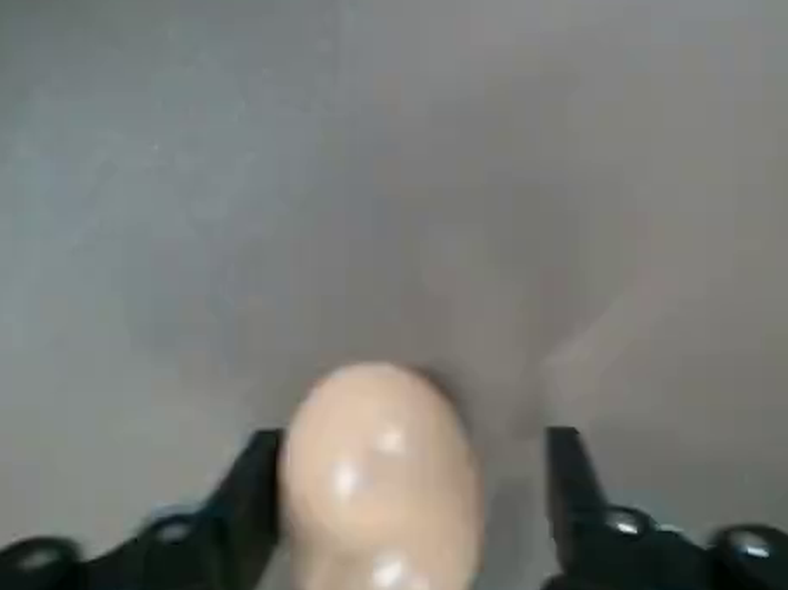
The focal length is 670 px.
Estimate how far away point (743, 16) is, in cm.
19.0
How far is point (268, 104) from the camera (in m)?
0.175
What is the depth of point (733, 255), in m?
0.182
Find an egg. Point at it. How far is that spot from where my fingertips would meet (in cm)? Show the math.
Where the fingertips would meet: at (421, 450), depth ~ 15.6 cm
Egg: at (380, 498), depth ~ 12.4 cm
Ahead = object depth - fingertip depth = 12.4 - 15.6 = -3.2 cm
Right of the fingertips ~ -0.6 cm
Down from the fingertips ~ -0.2 cm
Straight-line distance = sqrt(ahead**2 + right**2 + down**2) = sqrt((-3.2)**2 + (-0.6)**2 + (-0.2)**2) = 3.3 cm
